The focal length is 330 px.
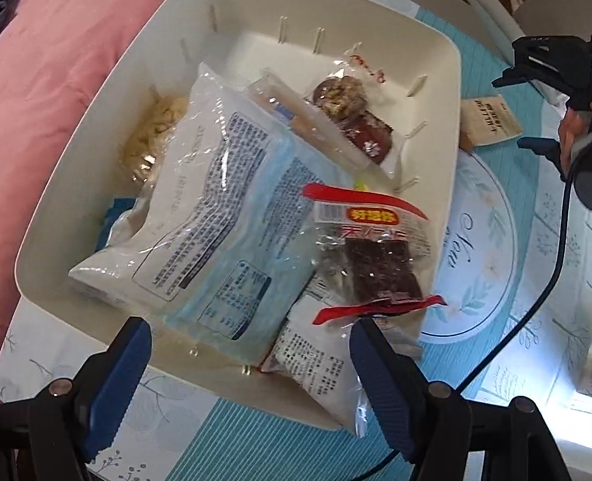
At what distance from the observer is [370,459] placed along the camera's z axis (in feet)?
0.81

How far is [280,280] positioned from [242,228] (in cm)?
4.6

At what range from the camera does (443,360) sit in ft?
0.89

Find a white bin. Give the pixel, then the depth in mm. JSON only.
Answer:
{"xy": [433, 56], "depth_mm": 248}

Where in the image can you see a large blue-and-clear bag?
(195,219)

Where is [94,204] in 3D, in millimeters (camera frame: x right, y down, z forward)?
(-153, -28, 214)

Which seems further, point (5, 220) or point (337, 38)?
point (5, 220)

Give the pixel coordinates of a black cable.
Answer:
(533, 310)

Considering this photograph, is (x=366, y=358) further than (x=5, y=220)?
No

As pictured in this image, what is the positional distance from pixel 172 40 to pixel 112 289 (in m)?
0.22

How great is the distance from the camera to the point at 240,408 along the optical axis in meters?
0.24

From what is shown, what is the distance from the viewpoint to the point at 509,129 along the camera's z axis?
0.31m

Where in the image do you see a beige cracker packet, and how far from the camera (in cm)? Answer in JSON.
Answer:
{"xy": [488, 122], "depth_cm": 31.0}

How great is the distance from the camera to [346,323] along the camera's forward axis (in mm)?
169

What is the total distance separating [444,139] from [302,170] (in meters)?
0.12

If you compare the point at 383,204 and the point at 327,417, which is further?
the point at 383,204

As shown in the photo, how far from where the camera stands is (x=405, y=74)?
0.944ft

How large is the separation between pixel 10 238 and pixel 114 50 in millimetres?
343

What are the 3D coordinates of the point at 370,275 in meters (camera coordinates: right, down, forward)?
(0.039, 0.018, 0.166)

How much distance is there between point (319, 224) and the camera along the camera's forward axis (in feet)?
0.61

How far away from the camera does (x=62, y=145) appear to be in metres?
0.38
